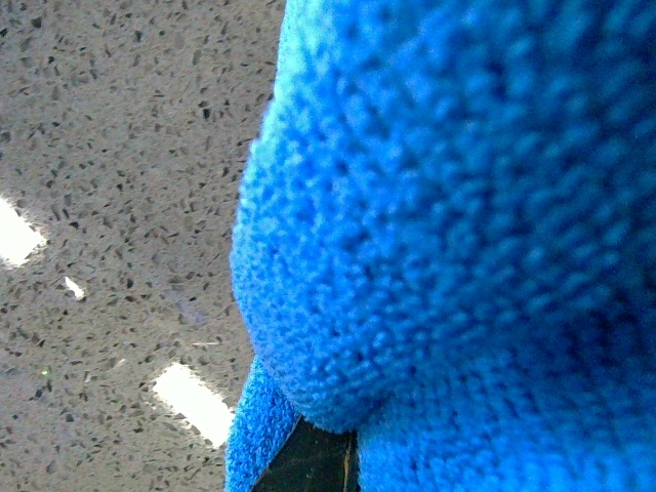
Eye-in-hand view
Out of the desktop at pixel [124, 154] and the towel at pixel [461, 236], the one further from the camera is the desktop.
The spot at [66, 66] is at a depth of 113 mm.
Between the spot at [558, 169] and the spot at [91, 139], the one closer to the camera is the spot at [558, 169].
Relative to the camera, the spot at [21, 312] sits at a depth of 120 mm.
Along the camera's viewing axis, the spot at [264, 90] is 115 mm out.
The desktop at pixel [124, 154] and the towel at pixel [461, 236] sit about 105 mm from each other.
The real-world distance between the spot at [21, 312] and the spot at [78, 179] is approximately 43 mm.
